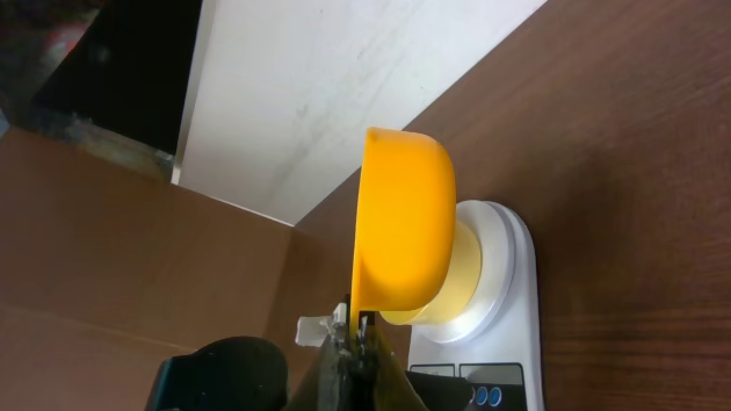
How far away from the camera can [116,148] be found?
42.02 inches

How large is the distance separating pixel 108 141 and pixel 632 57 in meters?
1.219

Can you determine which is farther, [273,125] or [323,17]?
[273,125]

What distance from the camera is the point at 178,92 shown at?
0.919m

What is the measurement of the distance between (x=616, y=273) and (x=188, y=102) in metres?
0.769

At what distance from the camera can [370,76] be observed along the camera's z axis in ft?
2.009

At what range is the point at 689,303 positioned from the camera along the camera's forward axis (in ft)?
0.731

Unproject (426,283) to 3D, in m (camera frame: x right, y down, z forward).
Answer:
(0.017, 0.022, 0.104)

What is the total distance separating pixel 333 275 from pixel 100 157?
780 millimetres

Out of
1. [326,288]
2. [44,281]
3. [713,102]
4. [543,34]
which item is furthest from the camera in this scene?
[44,281]

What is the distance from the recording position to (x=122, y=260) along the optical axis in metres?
0.946

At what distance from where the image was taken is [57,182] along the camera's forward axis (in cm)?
95.6

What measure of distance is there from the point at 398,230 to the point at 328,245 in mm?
730

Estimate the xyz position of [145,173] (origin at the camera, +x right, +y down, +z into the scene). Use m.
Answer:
(-0.627, -0.091, 1.062)

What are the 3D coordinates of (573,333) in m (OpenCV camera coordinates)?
(0.153, 0.094, 0.277)

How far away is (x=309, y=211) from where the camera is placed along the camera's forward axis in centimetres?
108.3

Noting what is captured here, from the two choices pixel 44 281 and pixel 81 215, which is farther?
pixel 81 215

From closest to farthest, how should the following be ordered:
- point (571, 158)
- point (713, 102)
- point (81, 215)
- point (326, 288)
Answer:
point (713, 102)
point (571, 158)
point (326, 288)
point (81, 215)

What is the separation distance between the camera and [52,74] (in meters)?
0.980

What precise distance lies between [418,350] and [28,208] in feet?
3.375

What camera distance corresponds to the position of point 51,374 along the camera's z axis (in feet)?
2.636

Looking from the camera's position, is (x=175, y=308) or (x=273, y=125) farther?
(x=175, y=308)

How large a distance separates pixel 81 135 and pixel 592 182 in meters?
1.236
